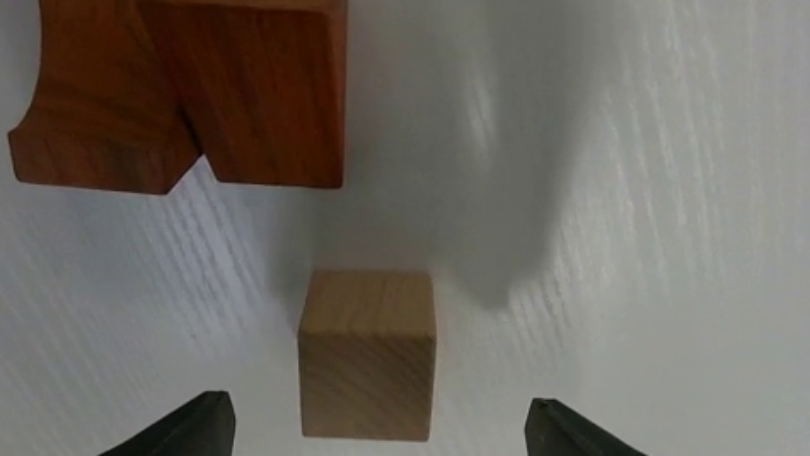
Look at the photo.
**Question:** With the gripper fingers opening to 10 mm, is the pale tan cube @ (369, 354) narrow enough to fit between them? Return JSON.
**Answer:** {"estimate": false}

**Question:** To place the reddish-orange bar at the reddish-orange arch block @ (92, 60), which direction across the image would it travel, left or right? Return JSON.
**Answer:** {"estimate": "left"}

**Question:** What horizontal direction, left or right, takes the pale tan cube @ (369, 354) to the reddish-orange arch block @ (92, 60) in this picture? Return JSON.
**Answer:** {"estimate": "left"}

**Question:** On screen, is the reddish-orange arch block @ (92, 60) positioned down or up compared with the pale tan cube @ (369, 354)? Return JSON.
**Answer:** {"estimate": "up"}

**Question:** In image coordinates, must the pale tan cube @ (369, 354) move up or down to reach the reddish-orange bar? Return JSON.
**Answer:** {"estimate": "up"}

